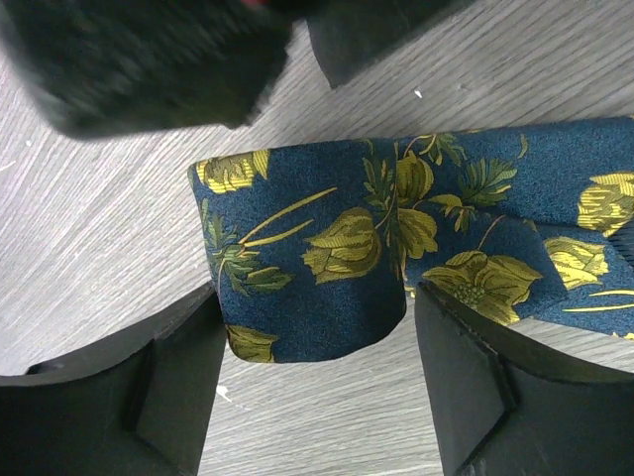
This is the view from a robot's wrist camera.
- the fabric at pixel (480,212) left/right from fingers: right by 0.053 m
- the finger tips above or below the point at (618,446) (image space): above
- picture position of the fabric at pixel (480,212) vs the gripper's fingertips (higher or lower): higher
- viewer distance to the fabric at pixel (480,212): 0.141 m
